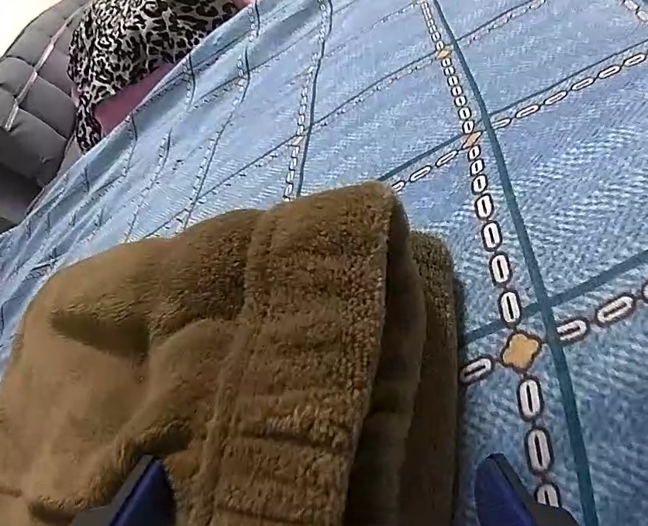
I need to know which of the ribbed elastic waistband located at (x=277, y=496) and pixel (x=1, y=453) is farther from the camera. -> pixel (x=1, y=453)
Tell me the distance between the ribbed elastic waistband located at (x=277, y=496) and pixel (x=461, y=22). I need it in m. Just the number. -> 0.350
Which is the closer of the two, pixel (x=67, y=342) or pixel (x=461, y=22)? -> pixel (x=67, y=342)
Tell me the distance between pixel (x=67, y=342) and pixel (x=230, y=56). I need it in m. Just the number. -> 0.589
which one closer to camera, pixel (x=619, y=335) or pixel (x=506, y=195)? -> pixel (x=619, y=335)
